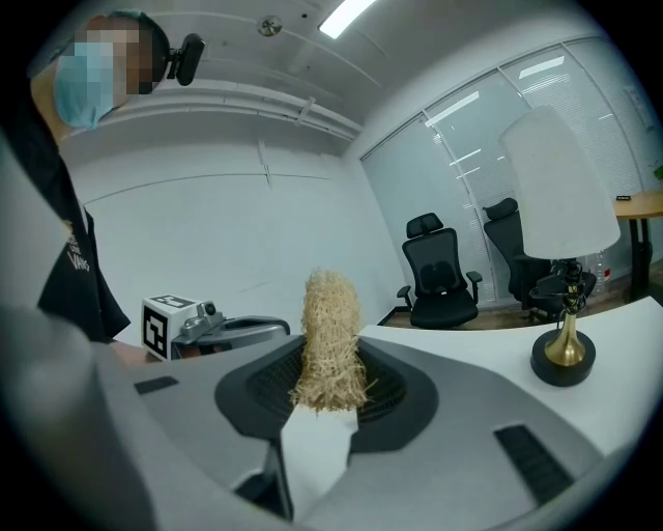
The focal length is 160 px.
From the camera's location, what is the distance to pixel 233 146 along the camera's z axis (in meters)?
1.314

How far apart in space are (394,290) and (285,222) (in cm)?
173.3

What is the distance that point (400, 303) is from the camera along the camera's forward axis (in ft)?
7.091

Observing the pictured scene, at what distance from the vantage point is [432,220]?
1279 mm

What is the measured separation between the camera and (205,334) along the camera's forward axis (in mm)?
153

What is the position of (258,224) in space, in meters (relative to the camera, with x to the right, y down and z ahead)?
(-0.658, -0.330, 1.343)

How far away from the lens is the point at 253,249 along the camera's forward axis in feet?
4.192

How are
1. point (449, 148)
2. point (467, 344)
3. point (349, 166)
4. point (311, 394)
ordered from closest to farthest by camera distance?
point (311, 394) → point (467, 344) → point (449, 148) → point (349, 166)

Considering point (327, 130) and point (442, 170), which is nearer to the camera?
point (442, 170)

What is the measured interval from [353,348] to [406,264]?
2162 millimetres

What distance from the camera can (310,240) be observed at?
1.624m

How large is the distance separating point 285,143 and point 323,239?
137.2 cm

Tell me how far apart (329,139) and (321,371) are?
3.013 metres

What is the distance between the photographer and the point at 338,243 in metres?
1.827

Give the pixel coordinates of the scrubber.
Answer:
(328,337)

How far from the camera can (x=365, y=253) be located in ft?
6.728

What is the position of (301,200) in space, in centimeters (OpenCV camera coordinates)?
(-31.7, -66.8, 167.1)

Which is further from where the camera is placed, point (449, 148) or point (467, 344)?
point (449, 148)
